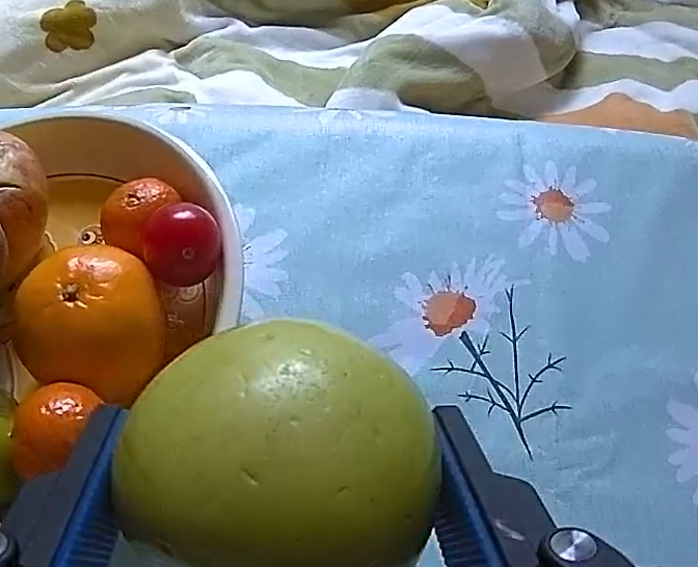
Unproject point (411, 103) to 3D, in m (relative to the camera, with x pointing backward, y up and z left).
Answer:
(-0.470, 0.135, -0.049)

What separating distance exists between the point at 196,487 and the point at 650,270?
235 mm

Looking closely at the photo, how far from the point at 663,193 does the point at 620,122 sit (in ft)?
0.842

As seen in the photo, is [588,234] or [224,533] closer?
[224,533]

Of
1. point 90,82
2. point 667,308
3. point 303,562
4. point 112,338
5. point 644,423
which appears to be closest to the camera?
point 303,562

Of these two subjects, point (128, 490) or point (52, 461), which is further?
point (52, 461)

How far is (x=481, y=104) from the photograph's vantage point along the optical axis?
51.1 cm

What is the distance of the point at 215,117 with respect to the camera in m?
0.314

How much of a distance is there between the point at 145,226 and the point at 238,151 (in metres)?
0.090

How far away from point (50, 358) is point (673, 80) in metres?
0.613

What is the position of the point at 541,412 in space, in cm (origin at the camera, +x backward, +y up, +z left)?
(-22.9, -4.8, -7.3)

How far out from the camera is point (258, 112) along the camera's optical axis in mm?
315

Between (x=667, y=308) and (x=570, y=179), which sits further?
(x=570, y=179)

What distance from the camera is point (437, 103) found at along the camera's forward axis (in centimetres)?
48.2

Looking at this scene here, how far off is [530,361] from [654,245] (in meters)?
0.087

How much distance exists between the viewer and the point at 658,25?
0.637 meters

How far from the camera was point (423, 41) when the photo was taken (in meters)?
0.489

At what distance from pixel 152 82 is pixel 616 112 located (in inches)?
16.99

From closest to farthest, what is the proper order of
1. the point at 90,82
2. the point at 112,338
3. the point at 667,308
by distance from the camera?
the point at 112,338 < the point at 667,308 < the point at 90,82

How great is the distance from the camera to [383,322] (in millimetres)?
251

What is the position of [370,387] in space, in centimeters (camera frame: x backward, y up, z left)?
(-9.3, -1.5, -0.3)

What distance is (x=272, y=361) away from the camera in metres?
0.092

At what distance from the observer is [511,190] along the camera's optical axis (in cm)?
28.2
